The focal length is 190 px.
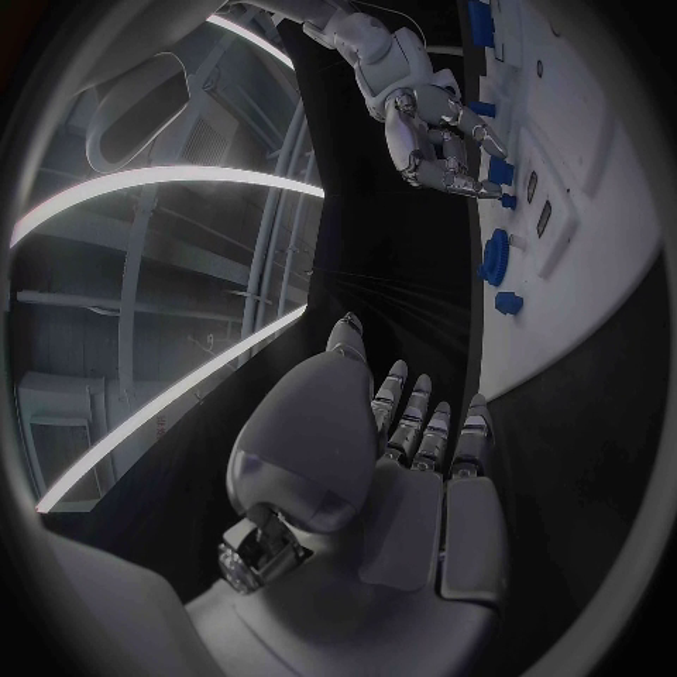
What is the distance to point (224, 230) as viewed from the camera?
2.006m

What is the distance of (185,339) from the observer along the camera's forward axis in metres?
1.885

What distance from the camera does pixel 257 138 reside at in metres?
2.209

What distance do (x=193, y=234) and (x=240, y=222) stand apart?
0.664 m

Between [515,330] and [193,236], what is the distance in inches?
100.91

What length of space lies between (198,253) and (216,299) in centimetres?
55.6

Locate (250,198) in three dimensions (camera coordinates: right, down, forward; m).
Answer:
(-1.251, -1.563, 2.203)

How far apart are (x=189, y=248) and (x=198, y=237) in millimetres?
272

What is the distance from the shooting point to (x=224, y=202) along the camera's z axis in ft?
6.290

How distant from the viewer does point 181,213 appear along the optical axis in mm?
1485

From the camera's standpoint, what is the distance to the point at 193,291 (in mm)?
1802

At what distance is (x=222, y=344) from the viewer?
2.281 m

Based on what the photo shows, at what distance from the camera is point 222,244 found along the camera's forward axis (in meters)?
2.011

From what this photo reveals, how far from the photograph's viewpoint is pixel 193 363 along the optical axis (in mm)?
2009

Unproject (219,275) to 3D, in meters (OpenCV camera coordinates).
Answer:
(-1.396, -0.595, 1.902)

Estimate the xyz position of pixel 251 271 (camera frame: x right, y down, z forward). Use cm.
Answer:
(-112.5, -69.4, 221.0)

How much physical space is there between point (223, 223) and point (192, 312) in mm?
948
